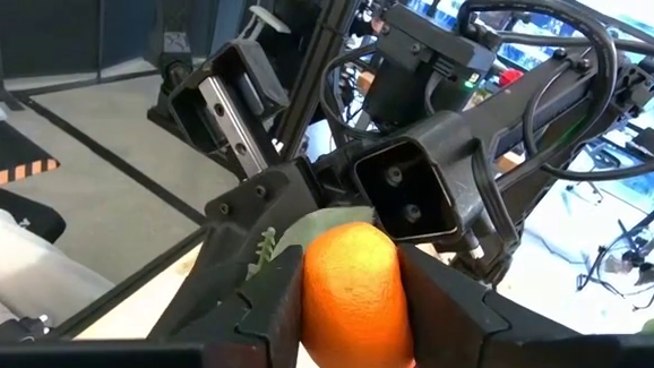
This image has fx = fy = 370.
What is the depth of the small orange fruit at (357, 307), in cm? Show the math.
Actual size ≈ 2.6 cm
Edges: (302, 315), (406, 301)
Size in pixels = √((406 - 302)² + (315 - 301)²) = 105 px
Depth = focal length × actual size / size in pixels = 370 × 2.6 / 105 = 9.2 cm
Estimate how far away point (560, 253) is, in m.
2.880
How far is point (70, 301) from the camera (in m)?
0.529
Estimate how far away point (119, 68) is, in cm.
242.8
